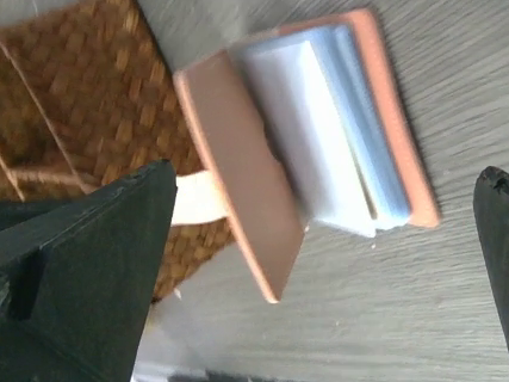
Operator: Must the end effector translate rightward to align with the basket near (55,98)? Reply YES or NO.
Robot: NO
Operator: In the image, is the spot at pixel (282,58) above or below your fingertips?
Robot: above
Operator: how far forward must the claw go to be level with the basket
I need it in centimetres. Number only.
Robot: 10.3
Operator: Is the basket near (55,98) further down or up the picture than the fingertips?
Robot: up
